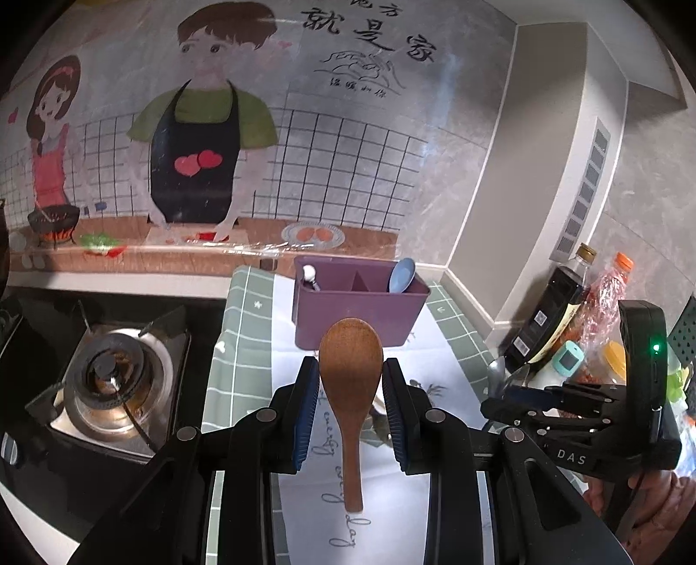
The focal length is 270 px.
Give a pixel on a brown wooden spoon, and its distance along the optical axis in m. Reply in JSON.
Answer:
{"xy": [350, 357], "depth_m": 0.120}

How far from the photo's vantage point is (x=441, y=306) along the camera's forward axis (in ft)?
1.72

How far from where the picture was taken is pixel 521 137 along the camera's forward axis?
0.36 m

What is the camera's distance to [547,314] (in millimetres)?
353

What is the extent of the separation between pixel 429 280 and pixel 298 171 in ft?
1.20

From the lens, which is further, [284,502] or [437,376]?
[437,376]

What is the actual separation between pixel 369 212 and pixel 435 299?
0.736ft

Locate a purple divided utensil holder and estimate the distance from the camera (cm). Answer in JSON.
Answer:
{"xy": [357, 309], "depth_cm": 35.1}

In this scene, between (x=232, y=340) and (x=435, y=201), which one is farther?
(x=435, y=201)

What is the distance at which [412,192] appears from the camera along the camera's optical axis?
1.557ft

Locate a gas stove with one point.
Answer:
(109, 383)

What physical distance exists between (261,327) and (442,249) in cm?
41.8

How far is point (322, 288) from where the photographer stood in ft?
1.32

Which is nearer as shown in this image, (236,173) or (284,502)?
(284,502)

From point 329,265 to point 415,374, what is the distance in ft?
0.68

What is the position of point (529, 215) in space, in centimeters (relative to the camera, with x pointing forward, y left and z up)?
(36.8, -30.7, 13.4)

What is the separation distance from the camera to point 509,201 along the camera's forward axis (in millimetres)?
411

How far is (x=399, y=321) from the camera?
1.279 ft

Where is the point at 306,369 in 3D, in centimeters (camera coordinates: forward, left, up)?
(10.9, 1.8, -3.2)

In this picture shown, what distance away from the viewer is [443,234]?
547 mm
